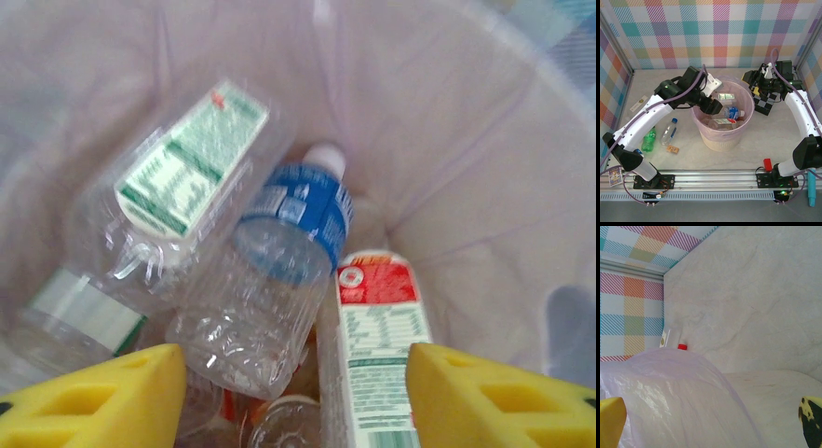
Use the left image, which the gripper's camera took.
The green-and-white-labelled bottle @ (186,163) — depth in centimeters? No need to be exact. Format: JSON
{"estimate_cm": 15}
The surface at (202,124) — depth in centimeters? No need to be exact. Format: JSON
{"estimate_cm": 16}
The blue-labelled bottle @ (298,210) — depth in centimeters? No need to be exact. Format: JSON
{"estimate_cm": 19}
The red-and-white-labelled bottle @ (378,318) — depth in centimeters? No need to be exact. Format: JSON
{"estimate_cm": 18}
The surface at (543,277) — depth in centimeters? No need to be exact. Format: JSON
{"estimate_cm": 18}
The surface at (367,149) — depth in centimeters? No need to be exact. Format: JSON
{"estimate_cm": 24}
Give me the range from the camera to the surface at (499,111). Measure in centimeters. No need to be exact. Format: JSON
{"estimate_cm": 17}
